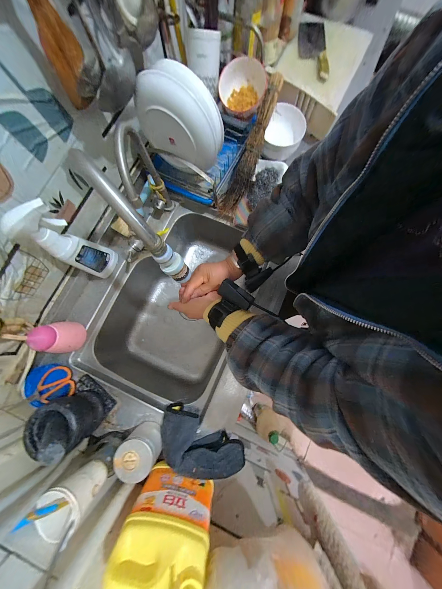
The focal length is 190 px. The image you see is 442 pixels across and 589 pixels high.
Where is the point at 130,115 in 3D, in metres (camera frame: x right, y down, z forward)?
(-0.231, -0.456, 0.487)

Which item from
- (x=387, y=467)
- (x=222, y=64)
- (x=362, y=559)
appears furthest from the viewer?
(x=362, y=559)

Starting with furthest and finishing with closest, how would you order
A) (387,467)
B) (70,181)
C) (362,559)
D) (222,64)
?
1. (362,559)
2. (222,64)
3. (70,181)
4. (387,467)

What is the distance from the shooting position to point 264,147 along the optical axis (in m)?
0.55

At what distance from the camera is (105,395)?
0.51 meters

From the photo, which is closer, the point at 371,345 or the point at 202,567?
the point at 371,345

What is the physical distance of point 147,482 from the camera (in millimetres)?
402

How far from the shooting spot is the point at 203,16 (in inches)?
19.87

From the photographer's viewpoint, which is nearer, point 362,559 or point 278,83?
point 278,83

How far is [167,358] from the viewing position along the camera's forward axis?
2.385 ft

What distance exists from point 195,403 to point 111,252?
0.49m

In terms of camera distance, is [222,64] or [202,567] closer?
[202,567]

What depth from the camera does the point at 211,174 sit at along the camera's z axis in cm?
62.5

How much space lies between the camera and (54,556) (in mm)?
292

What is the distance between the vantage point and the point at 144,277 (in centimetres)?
74.1

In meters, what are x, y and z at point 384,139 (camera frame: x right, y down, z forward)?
(0.135, -0.129, 0.159)

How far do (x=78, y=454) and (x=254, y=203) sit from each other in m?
0.82

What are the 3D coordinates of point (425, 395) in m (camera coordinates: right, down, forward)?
(0.139, 0.069, 0.130)

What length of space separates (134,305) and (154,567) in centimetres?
62.8

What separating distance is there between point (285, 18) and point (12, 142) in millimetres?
964

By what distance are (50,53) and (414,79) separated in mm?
485

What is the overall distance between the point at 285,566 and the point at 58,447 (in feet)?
1.40

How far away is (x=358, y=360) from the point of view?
0.612ft
